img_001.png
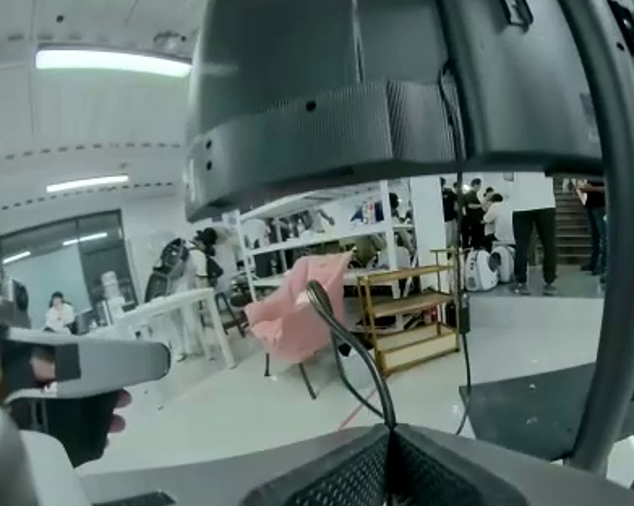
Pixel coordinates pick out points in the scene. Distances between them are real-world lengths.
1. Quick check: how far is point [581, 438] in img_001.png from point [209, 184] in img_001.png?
Around 56.9 cm.
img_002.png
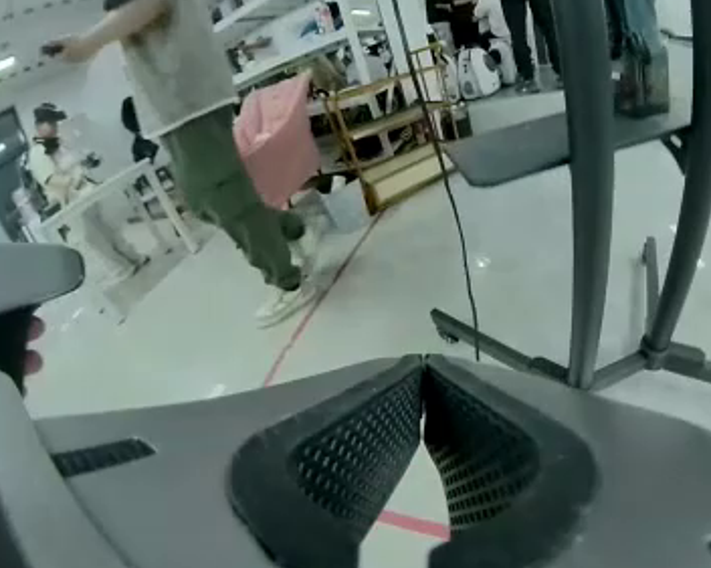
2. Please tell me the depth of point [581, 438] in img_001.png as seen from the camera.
Roughly 11.8 cm.
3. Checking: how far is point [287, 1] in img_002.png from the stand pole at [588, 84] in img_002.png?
Straight line: 244.0 cm.
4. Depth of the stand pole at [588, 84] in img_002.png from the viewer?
Estimated at 18.6 cm.
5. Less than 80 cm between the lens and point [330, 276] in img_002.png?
No.
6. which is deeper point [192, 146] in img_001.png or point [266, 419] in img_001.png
Point [266, 419] in img_001.png is farther.
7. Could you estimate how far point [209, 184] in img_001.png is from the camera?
I'd say 34.1 cm.
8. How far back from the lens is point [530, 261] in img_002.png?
It's about 99.6 cm away.
